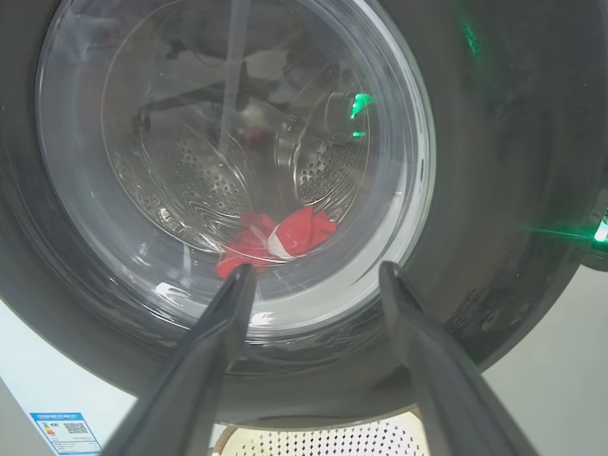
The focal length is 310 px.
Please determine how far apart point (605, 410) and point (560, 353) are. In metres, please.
0.159 metres

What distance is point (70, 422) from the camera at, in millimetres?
408 millimetres

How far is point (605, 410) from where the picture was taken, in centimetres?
54.2 centimetres

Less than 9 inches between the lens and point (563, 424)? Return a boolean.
False

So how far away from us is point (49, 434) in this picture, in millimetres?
416 millimetres

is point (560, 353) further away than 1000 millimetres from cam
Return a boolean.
False

